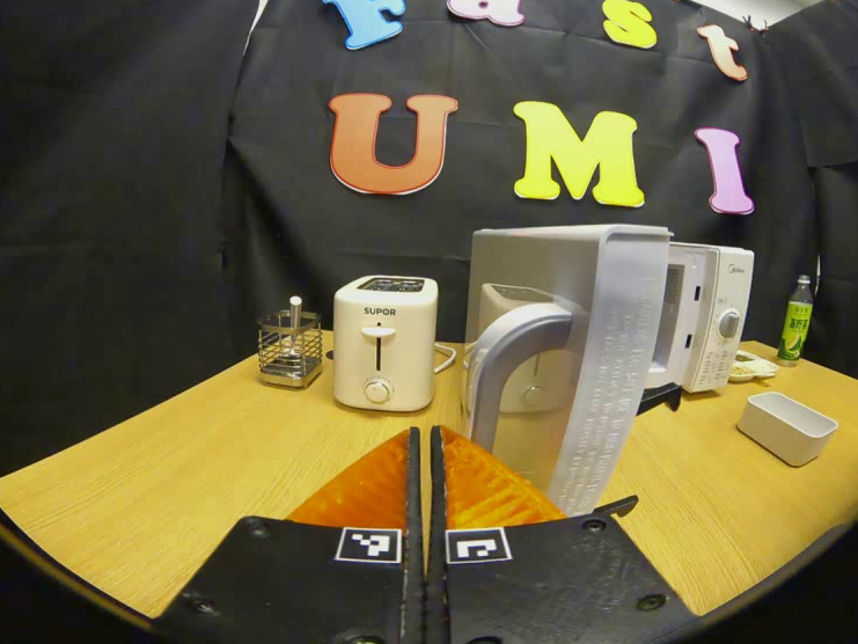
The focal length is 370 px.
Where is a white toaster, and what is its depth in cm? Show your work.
Position in the image: (383, 304)
Opposite edges: (334, 341), (433, 345)
Apparent size = sqrt((433 - 334)^2 + (345 - 341)^2) = 99 px
Physical size ≈ 11.4 cm
Depth = focal length * physical size / apparent size = 370 * 11.4 / 99 = 42.6 cm
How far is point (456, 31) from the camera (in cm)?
78.6
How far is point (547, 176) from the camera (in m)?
0.806
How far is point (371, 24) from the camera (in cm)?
77.8
